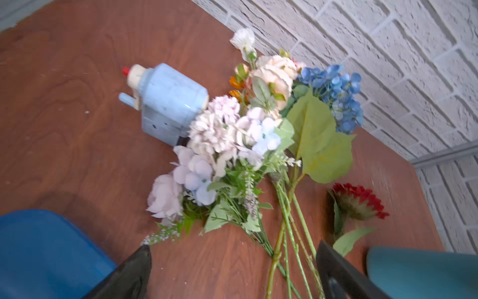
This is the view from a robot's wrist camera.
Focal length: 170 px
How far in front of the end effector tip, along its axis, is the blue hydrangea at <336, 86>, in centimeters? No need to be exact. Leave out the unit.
31

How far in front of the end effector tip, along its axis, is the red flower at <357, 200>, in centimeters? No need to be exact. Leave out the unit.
19

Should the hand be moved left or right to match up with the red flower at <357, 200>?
right

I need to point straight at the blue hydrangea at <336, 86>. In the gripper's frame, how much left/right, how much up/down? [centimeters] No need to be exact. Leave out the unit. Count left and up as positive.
[-22, 5]

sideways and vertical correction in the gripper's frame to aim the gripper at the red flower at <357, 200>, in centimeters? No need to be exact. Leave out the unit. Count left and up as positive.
[-24, -13]

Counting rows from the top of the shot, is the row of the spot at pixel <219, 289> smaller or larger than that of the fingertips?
larger

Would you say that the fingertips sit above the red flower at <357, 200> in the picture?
no

